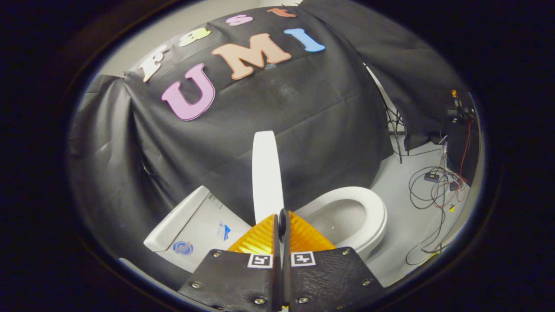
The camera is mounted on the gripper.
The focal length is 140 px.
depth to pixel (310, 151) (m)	0.761
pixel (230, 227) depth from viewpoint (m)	0.425
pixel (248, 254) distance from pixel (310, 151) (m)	0.731
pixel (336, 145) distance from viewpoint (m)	0.769
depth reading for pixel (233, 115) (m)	0.669
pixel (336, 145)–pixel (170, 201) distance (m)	0.956
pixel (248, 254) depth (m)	0.065
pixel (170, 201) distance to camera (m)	0.519
